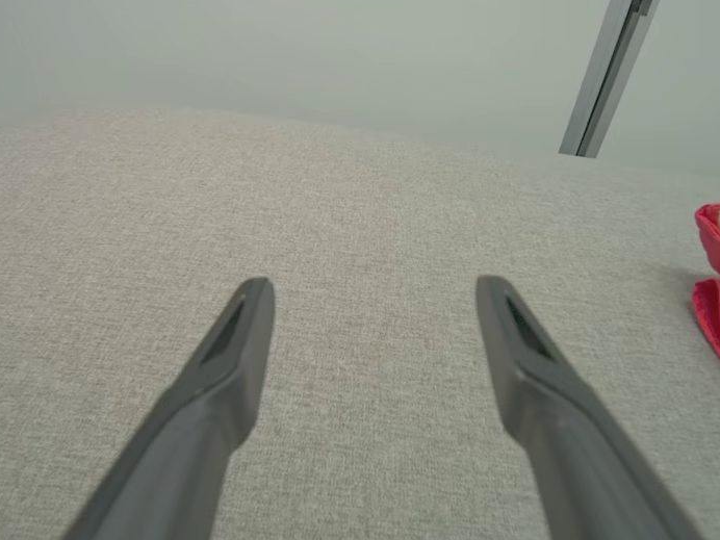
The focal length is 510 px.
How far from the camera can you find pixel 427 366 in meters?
0.234

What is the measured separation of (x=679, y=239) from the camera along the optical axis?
345 millimetres

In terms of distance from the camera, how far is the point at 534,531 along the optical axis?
183 millimetres

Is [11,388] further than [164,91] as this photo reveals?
No

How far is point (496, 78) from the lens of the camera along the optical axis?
0.727m

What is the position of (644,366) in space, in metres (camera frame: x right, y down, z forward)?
(0.141, 0.048, 0.243)

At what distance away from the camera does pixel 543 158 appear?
0.460 meters

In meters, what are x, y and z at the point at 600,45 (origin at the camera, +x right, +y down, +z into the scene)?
(0.344, -0.322, 0.693)

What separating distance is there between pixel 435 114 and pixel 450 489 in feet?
2.179

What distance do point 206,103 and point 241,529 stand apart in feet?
2.392

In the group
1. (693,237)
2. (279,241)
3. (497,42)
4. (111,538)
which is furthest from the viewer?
(497,42)

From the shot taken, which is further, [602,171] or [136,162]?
[602,171]

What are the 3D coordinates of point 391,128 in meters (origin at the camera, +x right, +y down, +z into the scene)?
(0.050, -0.222, 0.788)

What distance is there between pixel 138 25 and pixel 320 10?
0.874ft

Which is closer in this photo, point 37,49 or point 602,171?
point 602,171

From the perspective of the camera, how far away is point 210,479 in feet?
0.240

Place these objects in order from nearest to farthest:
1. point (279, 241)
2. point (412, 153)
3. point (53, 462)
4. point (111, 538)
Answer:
1. point (111, 538)
2. point (53, 462)
3. point (279, 241)
4. point (412, 153)

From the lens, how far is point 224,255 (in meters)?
0.285

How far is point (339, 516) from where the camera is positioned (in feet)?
0.597

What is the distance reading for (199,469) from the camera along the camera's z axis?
0.229 feet

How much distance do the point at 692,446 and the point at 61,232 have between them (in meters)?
0.340

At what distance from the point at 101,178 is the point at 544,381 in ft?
1.159

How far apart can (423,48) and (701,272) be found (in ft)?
1.729
